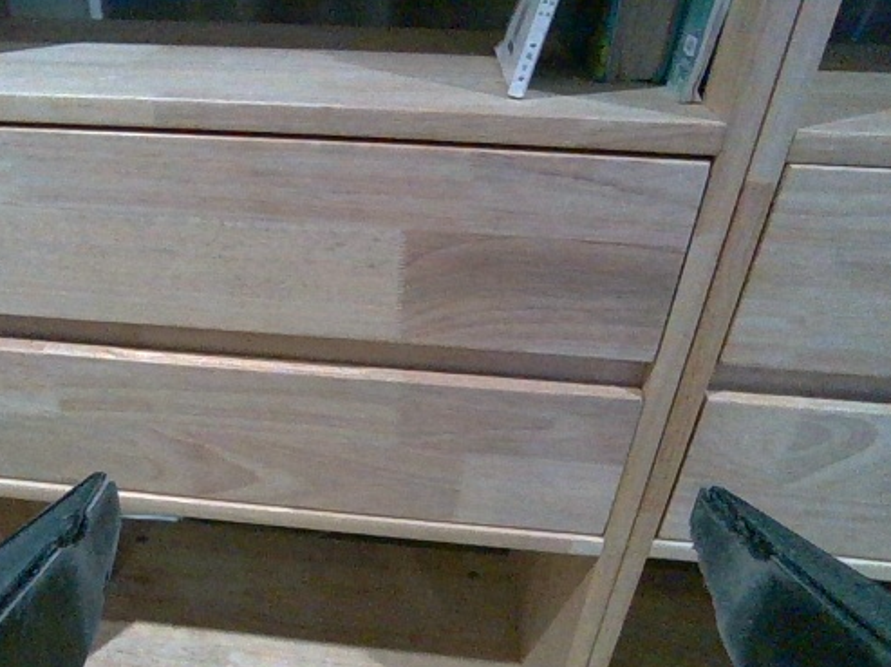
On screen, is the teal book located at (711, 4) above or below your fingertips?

above

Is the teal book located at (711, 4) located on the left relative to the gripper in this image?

no

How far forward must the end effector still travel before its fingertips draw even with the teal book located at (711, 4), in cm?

35.9 cm

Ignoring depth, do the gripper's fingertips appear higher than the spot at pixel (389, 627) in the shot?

yes

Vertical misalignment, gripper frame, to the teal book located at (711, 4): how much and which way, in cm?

4.0 cm up

